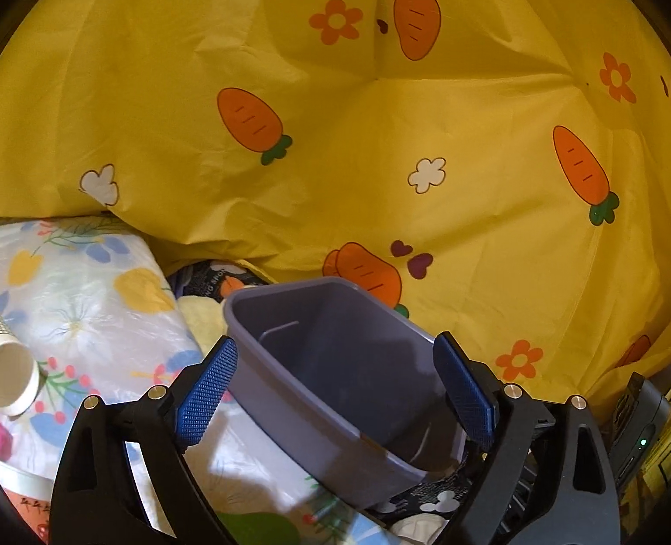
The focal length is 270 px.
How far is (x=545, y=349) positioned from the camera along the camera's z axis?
327 millimetres

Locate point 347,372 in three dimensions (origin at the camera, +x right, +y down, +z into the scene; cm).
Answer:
(1.8, 15.7, 39.5)

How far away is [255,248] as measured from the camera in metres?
0.514

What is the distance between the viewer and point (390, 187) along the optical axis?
42.4cm

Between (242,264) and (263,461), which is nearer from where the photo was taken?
(263,461)

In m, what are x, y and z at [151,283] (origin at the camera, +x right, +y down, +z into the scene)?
(-0.215, 0.014, 0.256)

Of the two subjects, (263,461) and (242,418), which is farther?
(242,418)

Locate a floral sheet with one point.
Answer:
[90,304]

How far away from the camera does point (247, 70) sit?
0.969 ft

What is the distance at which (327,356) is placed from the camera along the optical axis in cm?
40.6

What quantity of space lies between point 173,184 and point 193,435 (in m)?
0.377

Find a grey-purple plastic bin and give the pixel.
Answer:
(321,365)

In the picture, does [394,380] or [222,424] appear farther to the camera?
[394,380]

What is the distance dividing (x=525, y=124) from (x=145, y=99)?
0.542 meters

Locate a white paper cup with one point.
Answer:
(9,378)

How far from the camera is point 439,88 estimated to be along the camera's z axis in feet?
1.144

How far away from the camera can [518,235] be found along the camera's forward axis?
1.109 feet

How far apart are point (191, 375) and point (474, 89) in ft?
1.635

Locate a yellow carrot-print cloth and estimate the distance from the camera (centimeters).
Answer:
[382, 142], 42.5 centimeters

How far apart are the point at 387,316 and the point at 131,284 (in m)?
0.330

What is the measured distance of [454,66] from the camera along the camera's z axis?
0.992 ft
